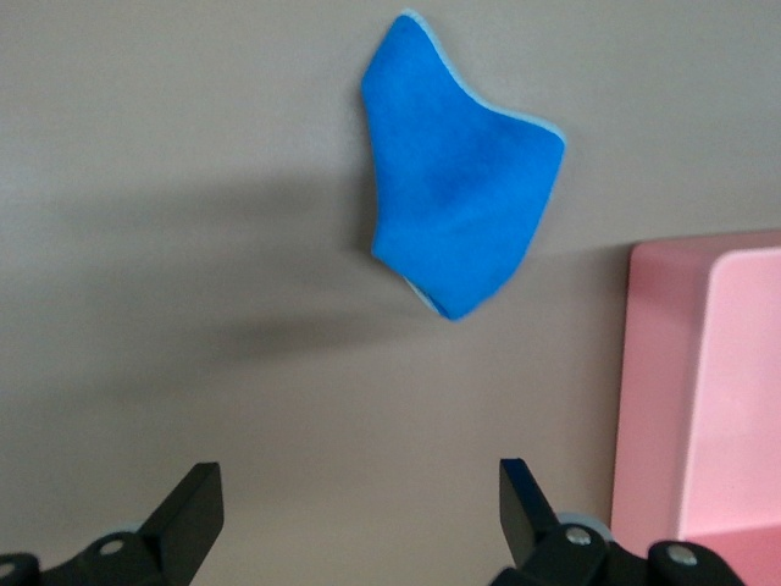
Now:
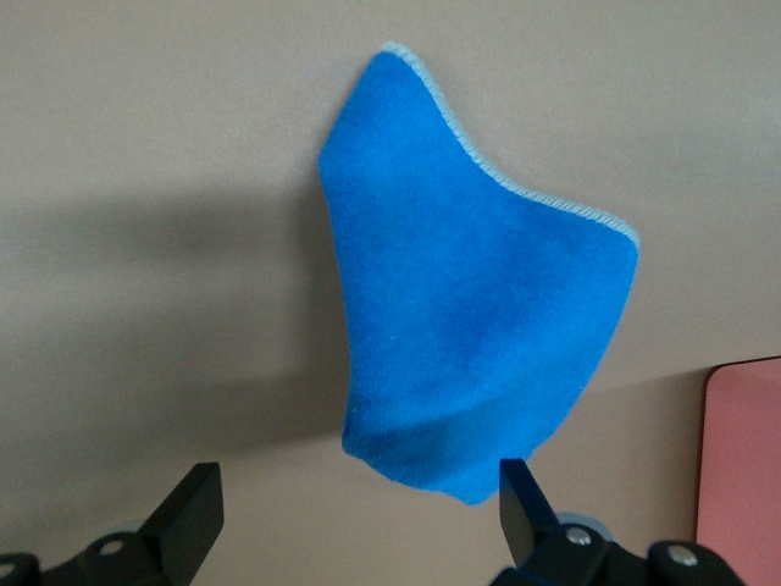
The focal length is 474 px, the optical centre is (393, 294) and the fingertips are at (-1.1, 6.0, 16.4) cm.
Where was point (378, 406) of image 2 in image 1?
[392, 220]
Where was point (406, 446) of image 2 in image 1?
[409, 248]
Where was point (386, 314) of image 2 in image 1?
[398, 170]
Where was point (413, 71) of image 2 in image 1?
[420, 27]
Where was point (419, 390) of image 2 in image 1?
[416, 214]
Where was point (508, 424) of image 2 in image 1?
[475, 253]
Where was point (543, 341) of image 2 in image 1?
[496, 196]
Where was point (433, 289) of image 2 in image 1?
[428, 161]
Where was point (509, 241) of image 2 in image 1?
[479, 137]
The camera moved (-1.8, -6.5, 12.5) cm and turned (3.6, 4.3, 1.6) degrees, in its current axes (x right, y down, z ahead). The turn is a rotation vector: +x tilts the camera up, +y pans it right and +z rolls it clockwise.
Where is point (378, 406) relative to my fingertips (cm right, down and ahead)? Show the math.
In image 1: (392, 220)
Lens distortion: small
Corrected for the turn = (392, 220) rotated by (-3.6, -4.3, -1.6) degrees = (355, 251)
Shift in y = 251 − 406 = -155 px
Pixels from centre = 251 − 294 = -43 px
Depth = (focal length × move down − pixels from centre × move ahead) ÷ shift = (474 × (-6.5) − (-43) × 12.5) ÷ (-155) = (-3081 − (-537.5)) ÷ (-155) = -2543.5 ÷ (-155) = 16.4 cm
Right of the camera = (x − centre x) × depth ÷ focal length = (378 − 393) × 16.4 ÷ 474 = -0.5 cm
Down from the camera = (y − centre y) × depth ÷ focal length = (406 − 294) × 16.4 ÷ 474 = 3.9 cm
Offset = (right, down, depth) − fingertips = (-0.5, 3.9, 16.4) − (-1.1, 6.0, 16.4) = (0.6, -2.1, 0.0) cm
Between the fingers? no
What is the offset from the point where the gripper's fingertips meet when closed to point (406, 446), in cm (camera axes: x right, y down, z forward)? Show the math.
In image 1: (409, 248)
Lens distortion: small
Corrected for the turn = (409, 248) rotated by (-3.6, -4.3, -1.6) degrees = (373, 278)
Shift in y = 278 − 446 = -168 px
Pixels from centre = 278 − 294 = -16 px
Depth = (focal length × move down − pixels from centre × move ahead) ÷ shift = (474 × (-6.5) − (-16) × 12.5) ÷ (-168) = (-3081 − (-200)) ÷ (-168) = -2881 ÷ (-168) = 17.1 cm
Right of the camera = (x − centre x) × depth ÷ focal length = (406 − 393) × 17.1 ÷ 474 = 0.5 cm
Down from the camera = (y − centre y) × depth ÷ focal length = (446 − 294) × 17.1 ÷ 474 = 5.5 cm
Offset = (right, down, depth) − fingertips = (0.5, 5.5, 17.1) − (-1.1, 6.0, 16.4) = (1.6, -0.5, 0.7) cm
Between the fingers? maybe
